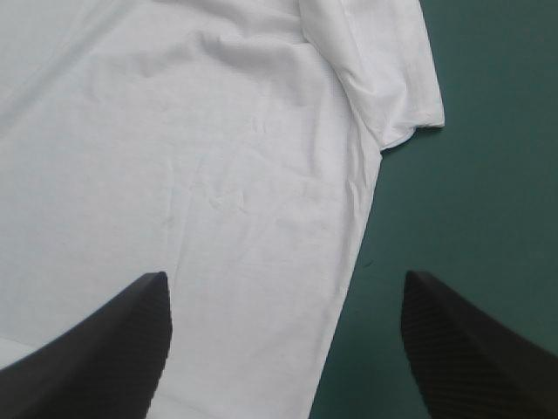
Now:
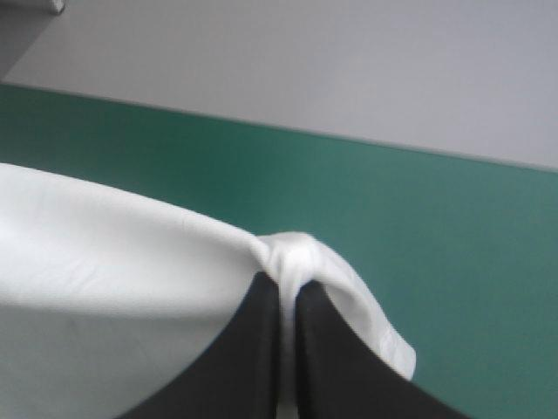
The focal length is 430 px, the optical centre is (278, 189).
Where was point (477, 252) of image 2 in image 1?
out of view
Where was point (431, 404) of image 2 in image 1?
on the gripper
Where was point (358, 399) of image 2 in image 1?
on the gripper
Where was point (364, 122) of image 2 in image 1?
out of view
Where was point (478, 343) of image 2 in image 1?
out of view
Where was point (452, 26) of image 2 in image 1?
out of view
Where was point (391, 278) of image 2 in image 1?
out of view
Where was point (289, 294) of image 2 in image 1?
moved
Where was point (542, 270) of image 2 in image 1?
out of view
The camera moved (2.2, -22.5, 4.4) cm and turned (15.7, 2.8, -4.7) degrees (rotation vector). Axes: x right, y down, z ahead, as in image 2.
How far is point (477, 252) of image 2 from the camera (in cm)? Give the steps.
In image 1: out of view, so can't triangulate
Depth: about 47.8 cm
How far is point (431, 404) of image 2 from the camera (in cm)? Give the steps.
In image 1: it moves with the camera, so can't triangulate
Depth: about 6.2 cm
